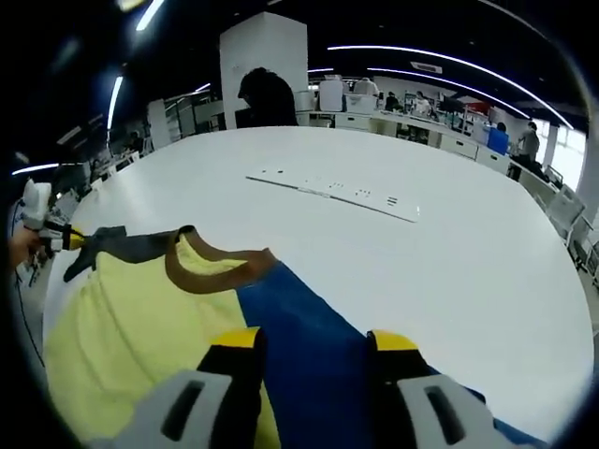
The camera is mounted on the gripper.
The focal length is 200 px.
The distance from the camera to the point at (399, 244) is 7.6 inches.
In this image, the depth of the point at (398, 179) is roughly 12.8 inches.
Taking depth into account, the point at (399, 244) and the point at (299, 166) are 10.4 inches apart.
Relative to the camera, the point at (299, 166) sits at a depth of 14.9 inches.
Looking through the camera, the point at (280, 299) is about 5.5 inches away.
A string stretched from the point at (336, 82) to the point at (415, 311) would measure 93.6 inches.
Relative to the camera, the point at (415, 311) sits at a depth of 5.2 inches.
